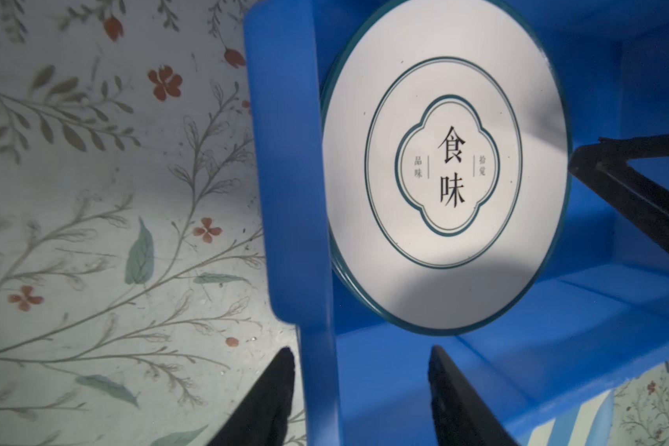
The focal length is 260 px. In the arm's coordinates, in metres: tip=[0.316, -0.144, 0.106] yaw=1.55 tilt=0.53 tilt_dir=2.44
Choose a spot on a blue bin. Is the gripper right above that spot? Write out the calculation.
Blue bin: pixel (637, 36)
Going straight down, the gripper lands at: (308, 280)
Error right in the picture ≈ 0.305 m
Error up in the picture ≈ 0.193 m
Picture right, in the arm's axes = (cos(yaw), sin(yaw)) = (cos(1.55), sin(1.55)) = (0.021, 1.000)
Picture up, in the arm's axes = (-sin(yaw), cos(yaw)) = (-1.000, 0.021)
Move = error right * picture right + error up * picture up = 0.305 * (0.021, 1.000) + 0.193 * (-1.000, 0.021) = (-0.187, 0.309) m
New position = tip + move = (0.316, -0.144) + (-0.187, 0.309) = (0.129, 0.165) m
Length of the move = sqrt((-0.187)^2 + 0.309^2) = 0.361 m
Lined up (within 0.02 m)? 0.361 >= 0.02, so no
